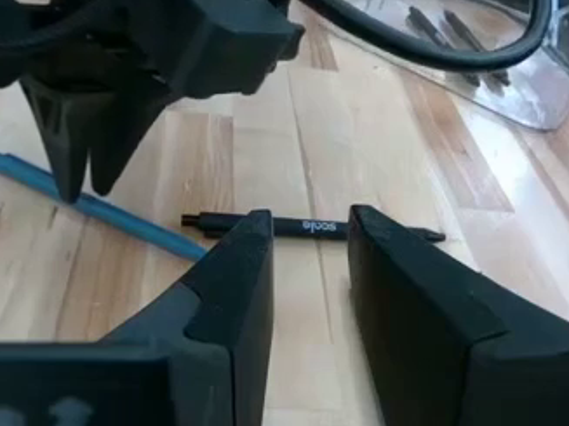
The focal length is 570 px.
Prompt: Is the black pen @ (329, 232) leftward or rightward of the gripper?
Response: right

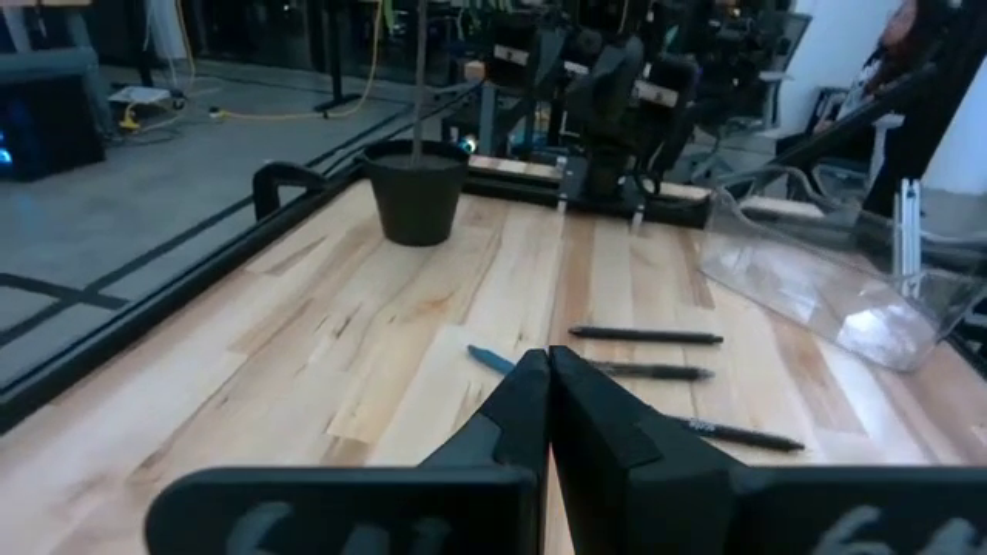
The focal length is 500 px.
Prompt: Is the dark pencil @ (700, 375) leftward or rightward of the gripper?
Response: right

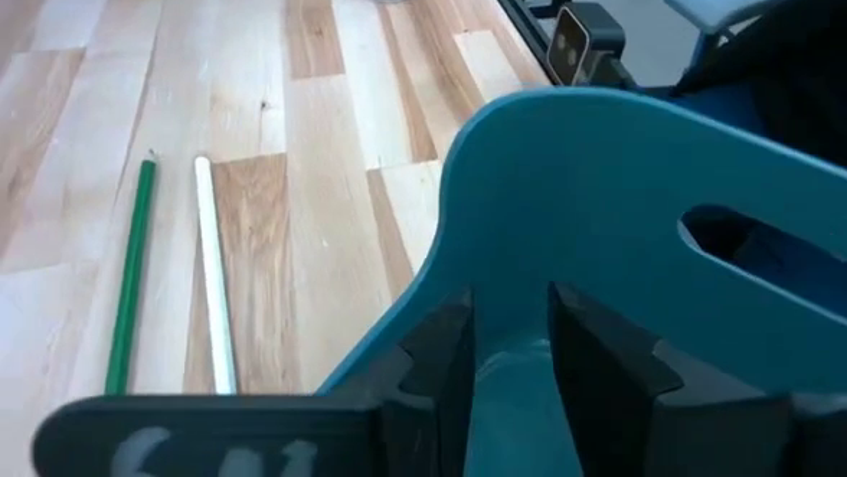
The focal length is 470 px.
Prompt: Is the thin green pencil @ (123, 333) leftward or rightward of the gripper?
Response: left

